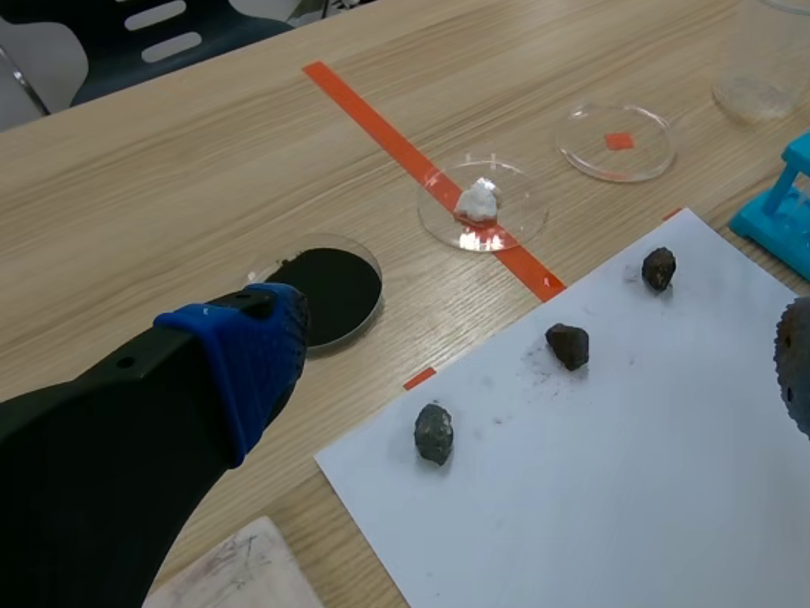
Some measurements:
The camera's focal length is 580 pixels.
Input: Would a ruler show the rough dark brown mineral at x=568, y=343 as wider than 1 cm? Yes or no?
Output: yes
